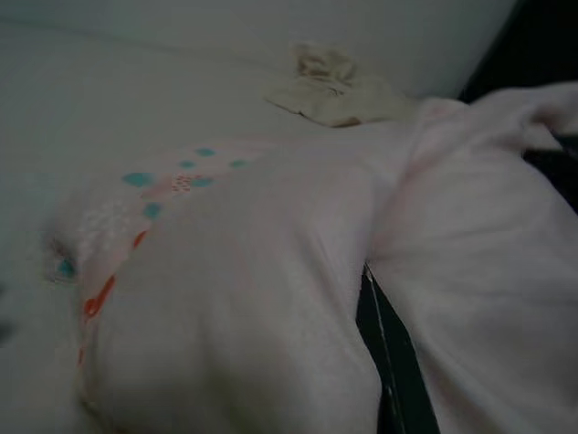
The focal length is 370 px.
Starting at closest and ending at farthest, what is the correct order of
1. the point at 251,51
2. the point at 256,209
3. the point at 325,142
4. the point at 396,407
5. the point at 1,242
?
the point at 396,407 → the point at 256,209 → the point at 325,142 → the point at 1,242 → the point at 251,51

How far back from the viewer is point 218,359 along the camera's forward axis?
0.067 meters

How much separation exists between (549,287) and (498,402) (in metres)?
0.038

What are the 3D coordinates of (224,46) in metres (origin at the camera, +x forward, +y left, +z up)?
(0.908, 0.158, 0.417)

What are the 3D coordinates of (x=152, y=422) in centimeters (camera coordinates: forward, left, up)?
(7.1, 2.6, -3.9)

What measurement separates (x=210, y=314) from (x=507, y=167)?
0.118 metres

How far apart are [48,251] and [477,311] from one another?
0.410 metres

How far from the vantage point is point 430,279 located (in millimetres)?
100

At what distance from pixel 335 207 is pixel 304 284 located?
2.3cm

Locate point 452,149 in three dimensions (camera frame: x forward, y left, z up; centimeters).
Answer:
(13.9, -6.1, 2.5)

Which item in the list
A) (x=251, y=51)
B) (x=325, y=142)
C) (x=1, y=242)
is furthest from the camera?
(x=251, y=51)

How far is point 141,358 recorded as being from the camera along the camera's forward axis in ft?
0.249

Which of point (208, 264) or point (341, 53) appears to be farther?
point (341, 53)

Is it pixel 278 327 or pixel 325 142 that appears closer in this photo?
pixel 278 327

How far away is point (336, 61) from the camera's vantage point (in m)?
0.968

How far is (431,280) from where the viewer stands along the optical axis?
100 millimetres

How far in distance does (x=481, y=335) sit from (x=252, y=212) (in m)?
0.065

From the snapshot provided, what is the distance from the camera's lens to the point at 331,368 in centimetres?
6.2

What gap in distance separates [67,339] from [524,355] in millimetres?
347

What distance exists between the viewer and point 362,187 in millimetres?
96

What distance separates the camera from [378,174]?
10.6 centimetres

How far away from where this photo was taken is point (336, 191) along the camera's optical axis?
0.299ft

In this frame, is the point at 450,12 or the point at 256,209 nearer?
the point at 256,209
